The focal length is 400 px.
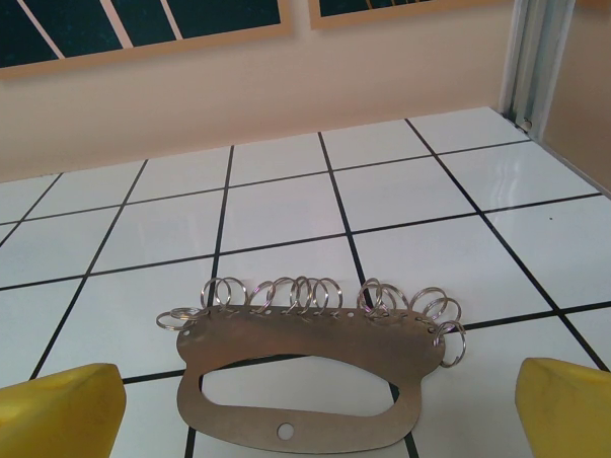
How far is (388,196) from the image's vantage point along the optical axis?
0.334 m

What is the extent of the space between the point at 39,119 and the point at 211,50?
0.217 m

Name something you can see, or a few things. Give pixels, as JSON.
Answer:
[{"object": "keyring", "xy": [304, 383]}]

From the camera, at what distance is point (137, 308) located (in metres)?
0.265

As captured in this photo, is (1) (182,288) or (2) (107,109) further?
(2) (107,109)

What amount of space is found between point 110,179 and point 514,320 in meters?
0.400

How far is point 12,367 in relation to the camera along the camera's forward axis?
9.33 inches

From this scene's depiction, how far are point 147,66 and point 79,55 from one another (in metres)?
0.070

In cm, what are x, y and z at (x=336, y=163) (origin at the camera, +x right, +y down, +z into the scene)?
(3.1, -6.4, 39.2)

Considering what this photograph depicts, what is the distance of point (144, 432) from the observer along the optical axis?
19.3 cm

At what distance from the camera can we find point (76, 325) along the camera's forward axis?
0.847 ft

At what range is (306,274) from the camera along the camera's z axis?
0.270m

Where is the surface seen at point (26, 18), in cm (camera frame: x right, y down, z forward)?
(-28.2, -21.2, 40.7)

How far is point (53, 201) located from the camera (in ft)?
1.337

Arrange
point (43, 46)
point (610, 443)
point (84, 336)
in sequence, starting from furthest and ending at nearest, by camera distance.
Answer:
point (43, 46)
point (84, 336)
point (610, 443)

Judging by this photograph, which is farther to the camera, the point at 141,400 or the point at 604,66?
the point at 604,66

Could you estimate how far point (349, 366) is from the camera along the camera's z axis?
0.208 m

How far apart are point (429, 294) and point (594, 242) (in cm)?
11.9
